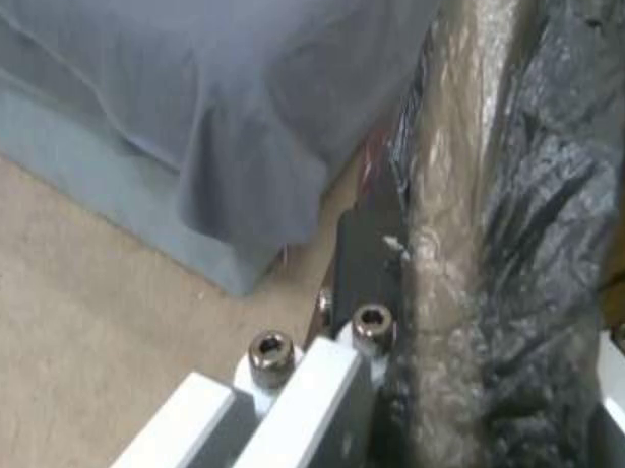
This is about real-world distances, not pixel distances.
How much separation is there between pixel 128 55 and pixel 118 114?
57mm

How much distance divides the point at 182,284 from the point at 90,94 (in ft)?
0.728

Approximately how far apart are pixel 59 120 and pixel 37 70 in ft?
0.251

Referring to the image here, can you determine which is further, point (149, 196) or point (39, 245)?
point (39, 245)

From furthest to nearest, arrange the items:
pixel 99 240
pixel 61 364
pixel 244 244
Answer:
pixel 99 240 > pixel 61 364 > pixel 244 244

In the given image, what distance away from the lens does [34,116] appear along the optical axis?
752mm

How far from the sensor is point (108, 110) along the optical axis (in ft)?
1.862

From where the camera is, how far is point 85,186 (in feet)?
2.553

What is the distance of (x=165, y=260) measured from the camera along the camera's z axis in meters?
0.742

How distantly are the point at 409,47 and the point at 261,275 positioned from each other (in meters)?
0.363

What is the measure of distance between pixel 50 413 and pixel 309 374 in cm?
61.8

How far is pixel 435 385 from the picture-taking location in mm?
89

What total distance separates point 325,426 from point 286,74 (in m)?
0.470

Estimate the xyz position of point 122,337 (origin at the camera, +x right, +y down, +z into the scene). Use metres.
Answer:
(-0.242, 0.100, 0.670)

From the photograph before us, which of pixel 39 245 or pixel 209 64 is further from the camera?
pixel 39 245

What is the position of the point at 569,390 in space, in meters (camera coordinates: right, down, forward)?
(0.044, 0.020, 0.082)

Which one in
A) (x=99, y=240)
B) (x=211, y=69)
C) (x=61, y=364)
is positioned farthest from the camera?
(x=99, y=240)

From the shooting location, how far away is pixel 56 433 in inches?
23.47

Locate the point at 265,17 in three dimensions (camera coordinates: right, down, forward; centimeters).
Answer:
(-4.7, -17.0, 52.5)

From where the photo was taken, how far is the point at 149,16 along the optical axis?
52.2cm

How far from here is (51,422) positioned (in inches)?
23.77

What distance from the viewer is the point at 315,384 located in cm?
8.8
